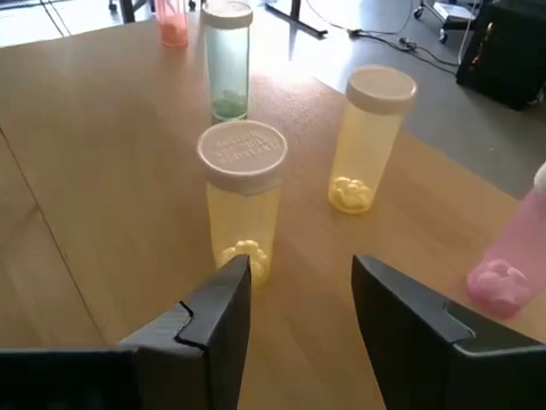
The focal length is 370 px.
**If the gripper were to line up with the leaning pink bottle seen at (x=538, y=237), would it shift left or right?
[A] right
[B] left**
A

**How much more forward travel do the fingers need to be level with the leaning pink bottle seen at (x=538, y=237)?**
16 mm

